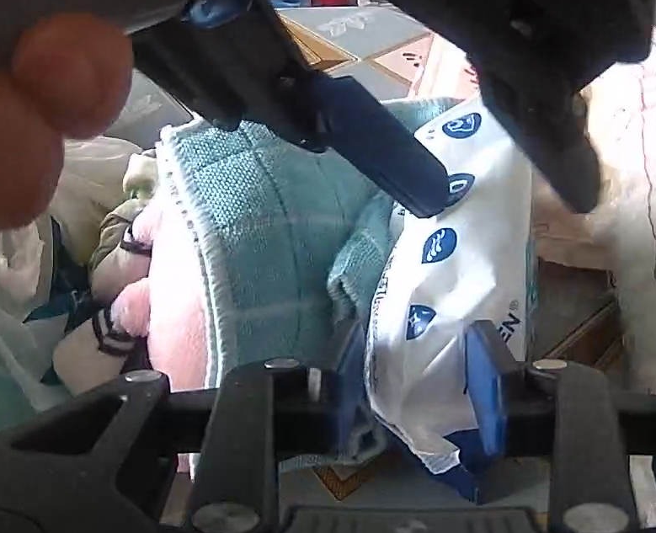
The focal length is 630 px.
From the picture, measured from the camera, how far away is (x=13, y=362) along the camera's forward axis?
20.7cm

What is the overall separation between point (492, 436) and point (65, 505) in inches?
2.47

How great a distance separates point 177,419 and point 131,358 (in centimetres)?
14.8

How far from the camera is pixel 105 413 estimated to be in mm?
85

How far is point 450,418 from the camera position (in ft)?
0.445

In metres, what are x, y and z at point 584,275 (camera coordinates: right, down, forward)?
(0.111, 0.006, 0.260)

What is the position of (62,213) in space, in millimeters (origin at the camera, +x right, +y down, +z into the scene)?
(-112, -19, 248)

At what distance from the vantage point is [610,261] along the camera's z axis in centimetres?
24.1

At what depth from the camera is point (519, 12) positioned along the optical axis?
0.079m

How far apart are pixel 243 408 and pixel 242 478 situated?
16 mm

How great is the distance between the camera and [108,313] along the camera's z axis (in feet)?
0.767

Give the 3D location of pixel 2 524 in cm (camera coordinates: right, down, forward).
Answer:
(-3.5, 2.8, 5.7)

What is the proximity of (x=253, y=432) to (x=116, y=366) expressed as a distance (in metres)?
0.167

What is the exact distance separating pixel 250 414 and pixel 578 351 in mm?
190

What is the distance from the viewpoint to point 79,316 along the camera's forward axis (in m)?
0.233

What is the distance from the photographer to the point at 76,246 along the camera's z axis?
0.247 metres

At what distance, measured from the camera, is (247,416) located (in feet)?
0.274

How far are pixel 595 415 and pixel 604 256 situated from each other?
0.187 m
